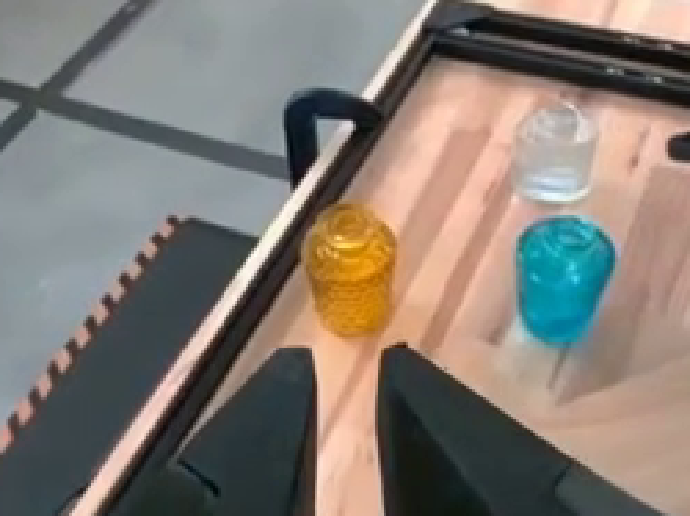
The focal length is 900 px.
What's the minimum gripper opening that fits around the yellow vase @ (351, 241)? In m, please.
The yellow vase @ (351, 241): about 0.064 metres.

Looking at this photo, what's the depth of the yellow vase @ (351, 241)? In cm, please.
About 66.1 centimetres from the camera.

